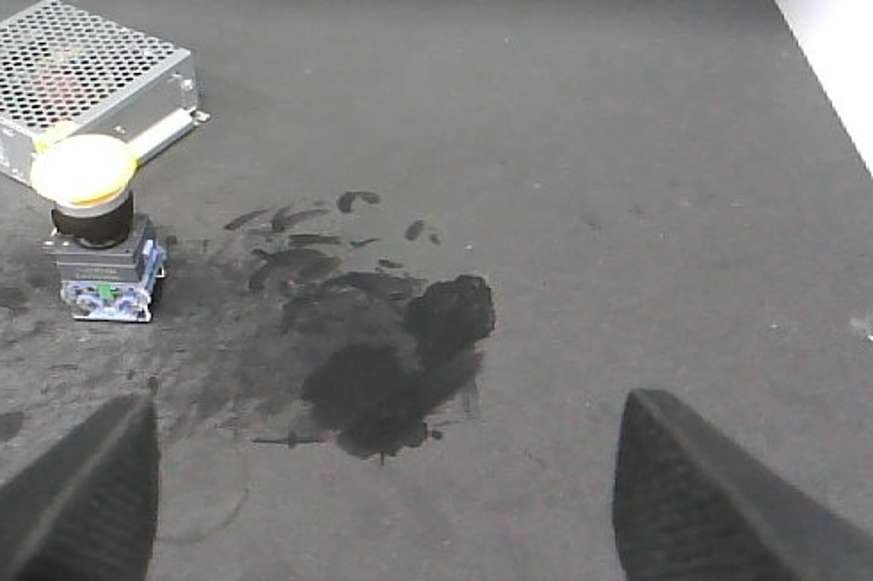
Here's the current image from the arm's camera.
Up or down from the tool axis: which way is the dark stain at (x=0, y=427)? down
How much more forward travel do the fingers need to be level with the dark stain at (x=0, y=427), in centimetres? 19.0
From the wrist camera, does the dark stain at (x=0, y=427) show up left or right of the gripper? left
